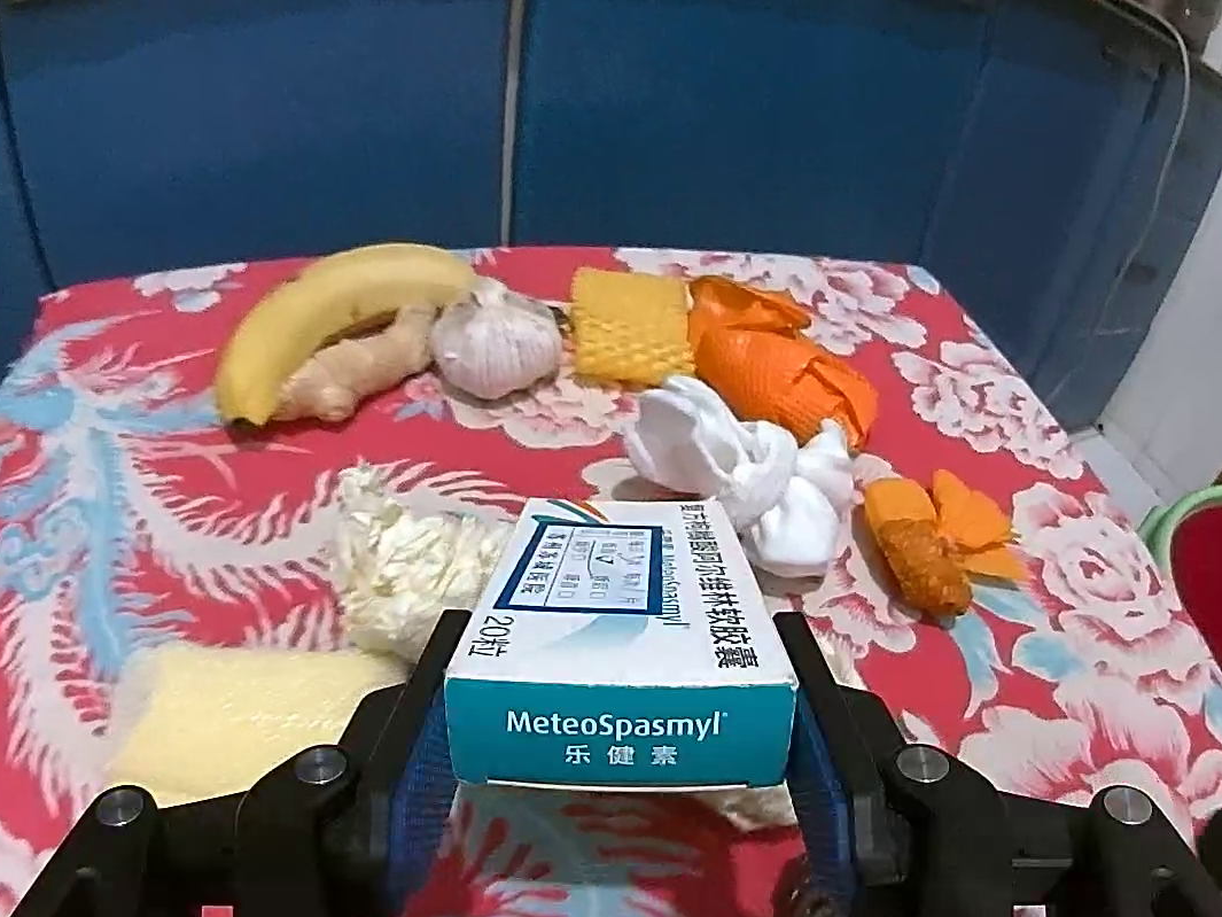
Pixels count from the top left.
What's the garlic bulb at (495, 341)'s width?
5.4cm.
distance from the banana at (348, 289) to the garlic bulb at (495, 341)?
8.4cm.
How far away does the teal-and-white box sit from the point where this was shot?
9.6cm.
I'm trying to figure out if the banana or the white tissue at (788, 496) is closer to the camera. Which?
The white tissue.
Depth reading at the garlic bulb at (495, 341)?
27.6cm.
